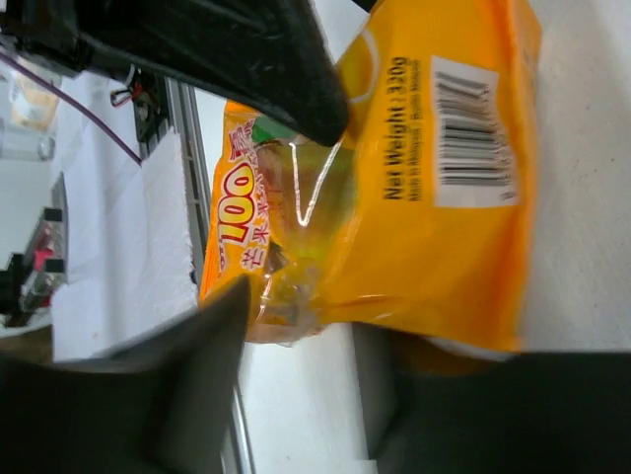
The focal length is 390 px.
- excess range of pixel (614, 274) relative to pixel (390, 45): 2 cm
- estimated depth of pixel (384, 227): 10 cm
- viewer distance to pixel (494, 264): 10 cm
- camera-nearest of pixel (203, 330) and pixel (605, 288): pixel (203, 330)
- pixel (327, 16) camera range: 25 cm
